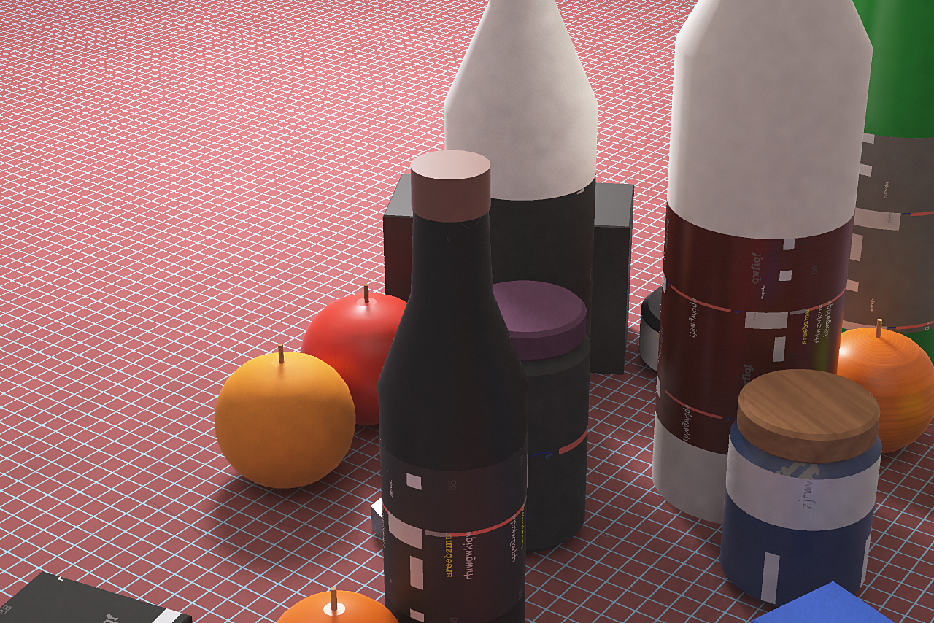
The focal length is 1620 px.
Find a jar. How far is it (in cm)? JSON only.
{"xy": [800, 485], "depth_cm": 70.2}
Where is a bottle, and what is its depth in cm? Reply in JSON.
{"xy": [453, 416], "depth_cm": 62.1}
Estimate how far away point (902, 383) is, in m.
0.822
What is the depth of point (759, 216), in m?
0.724
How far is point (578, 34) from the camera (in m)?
1.526
